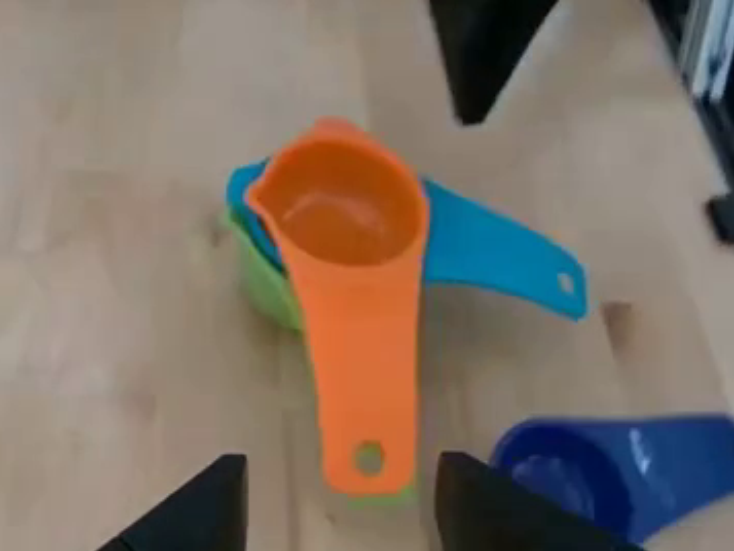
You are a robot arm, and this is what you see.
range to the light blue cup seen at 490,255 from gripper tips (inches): 6.2
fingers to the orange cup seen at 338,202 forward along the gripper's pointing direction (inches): 6.4
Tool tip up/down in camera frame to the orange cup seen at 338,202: up
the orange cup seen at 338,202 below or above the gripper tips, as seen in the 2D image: above
